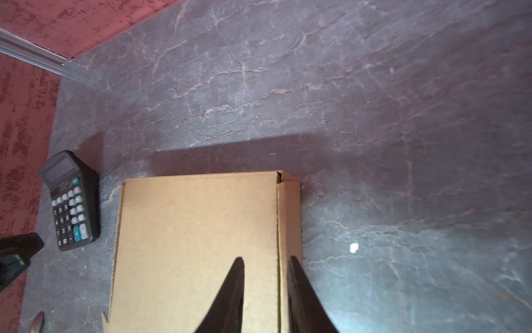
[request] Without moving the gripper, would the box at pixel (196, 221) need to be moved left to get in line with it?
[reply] No
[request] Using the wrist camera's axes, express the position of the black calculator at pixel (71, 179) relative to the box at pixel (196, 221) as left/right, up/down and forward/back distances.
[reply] Left 26.4 centimetres / up 1.9 centimetres / forward 15.2 centimetres
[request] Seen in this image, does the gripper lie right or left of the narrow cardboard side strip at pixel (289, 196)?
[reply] Left
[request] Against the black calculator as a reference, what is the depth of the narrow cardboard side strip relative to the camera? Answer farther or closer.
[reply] Closer
